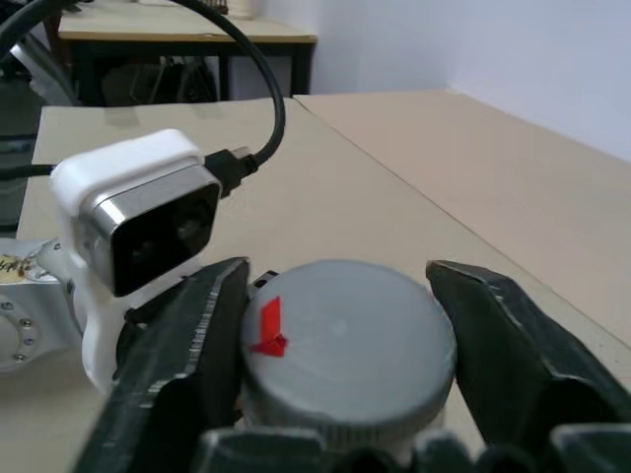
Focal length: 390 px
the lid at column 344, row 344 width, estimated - 4.3 cm.
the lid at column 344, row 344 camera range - 7.8 cm.
